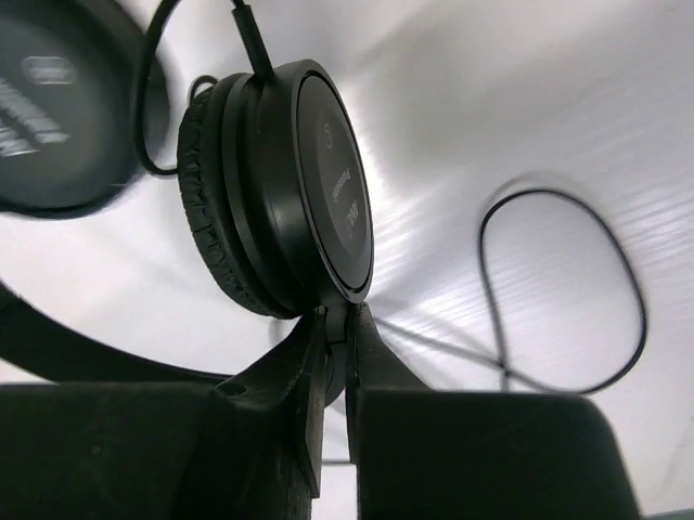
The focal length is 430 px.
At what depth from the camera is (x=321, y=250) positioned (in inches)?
4.41

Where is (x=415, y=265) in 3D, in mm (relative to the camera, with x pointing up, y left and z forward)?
(-5, -29, 212)

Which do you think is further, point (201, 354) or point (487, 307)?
point (201, 354)

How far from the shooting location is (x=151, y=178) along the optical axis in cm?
23.4

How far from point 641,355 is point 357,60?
189mm

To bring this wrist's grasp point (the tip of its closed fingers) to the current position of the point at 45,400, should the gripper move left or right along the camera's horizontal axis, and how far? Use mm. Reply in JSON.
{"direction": "left", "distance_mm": 19}

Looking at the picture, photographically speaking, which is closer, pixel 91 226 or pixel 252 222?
pixel 252 222

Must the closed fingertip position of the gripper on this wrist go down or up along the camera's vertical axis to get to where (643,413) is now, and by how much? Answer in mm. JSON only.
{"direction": "down", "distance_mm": 59}

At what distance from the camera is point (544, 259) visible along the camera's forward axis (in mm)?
194

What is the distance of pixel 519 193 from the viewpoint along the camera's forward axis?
18.6 cm

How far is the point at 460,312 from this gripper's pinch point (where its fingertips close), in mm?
89

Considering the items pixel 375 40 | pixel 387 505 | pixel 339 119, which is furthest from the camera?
pixel 375 40

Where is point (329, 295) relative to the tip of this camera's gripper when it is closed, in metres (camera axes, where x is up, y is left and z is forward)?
(0.008, 0.002, -0.029)

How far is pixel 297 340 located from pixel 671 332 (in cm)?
18.2

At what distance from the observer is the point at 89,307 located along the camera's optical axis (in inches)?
11.32

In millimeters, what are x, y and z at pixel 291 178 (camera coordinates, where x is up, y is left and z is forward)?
(20, 16, 106)

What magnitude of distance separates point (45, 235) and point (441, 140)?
0.26 m

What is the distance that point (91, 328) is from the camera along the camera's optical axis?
0.969 feet

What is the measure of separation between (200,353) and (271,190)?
20.4cm

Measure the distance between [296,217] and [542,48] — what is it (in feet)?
0.41

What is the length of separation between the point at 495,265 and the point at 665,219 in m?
0.07

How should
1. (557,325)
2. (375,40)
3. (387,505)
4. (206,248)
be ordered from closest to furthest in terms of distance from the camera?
(387,505) → (206,248) → (375,40) → (557,325)

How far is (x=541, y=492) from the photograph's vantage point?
29 mm

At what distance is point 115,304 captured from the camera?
280 millimetres

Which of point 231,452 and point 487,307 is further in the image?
point 487,307

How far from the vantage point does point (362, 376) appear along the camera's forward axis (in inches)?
3.22

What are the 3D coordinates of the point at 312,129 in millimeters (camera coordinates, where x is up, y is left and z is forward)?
(37, 13, 123)
